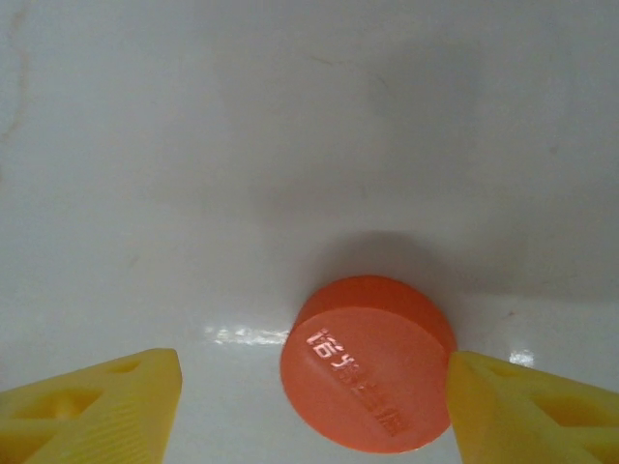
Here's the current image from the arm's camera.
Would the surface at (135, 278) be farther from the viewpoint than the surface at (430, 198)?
Yes.
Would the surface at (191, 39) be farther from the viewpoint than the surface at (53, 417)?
Yes.
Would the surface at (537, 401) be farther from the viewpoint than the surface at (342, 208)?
No.
